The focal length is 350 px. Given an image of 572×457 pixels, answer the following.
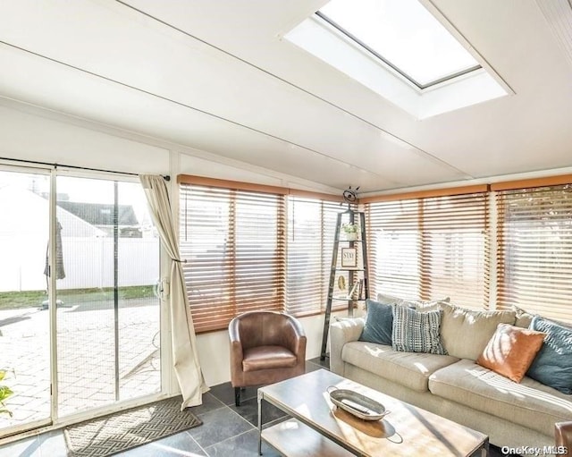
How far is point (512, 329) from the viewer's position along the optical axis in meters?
2.77

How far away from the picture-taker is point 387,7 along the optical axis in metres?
1.68

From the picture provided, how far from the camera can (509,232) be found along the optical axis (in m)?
3.46

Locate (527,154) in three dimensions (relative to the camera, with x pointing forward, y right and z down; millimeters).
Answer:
(2895, 1988, -610)

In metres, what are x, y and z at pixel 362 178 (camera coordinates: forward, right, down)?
(4.14, 0.90, -0.59)

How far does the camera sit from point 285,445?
2.24 meters

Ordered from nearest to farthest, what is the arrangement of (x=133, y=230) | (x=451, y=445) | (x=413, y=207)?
1. (x=451, y=445)
2. (x=133, y=230)
3. (x=413, y=207)

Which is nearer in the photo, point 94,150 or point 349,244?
point 94,150

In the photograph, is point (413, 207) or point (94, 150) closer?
point (94, 150)

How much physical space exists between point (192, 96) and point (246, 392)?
2708 millimetres

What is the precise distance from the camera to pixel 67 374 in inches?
114

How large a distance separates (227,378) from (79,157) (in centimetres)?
255

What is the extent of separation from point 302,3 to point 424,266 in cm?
340

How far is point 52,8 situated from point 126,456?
2.68m

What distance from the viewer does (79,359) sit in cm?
295

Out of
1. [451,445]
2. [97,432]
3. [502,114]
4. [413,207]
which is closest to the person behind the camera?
[451,445]

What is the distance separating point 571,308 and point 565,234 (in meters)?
0.64

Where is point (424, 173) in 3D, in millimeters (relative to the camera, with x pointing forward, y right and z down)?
(3725, 1470, -577)

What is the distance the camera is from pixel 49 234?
9.23 feet

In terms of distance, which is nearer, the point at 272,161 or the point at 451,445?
the point at 451,445

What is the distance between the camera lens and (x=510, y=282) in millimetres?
3432

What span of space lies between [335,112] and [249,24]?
98 centimetres

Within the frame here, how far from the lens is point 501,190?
3502 millimetres
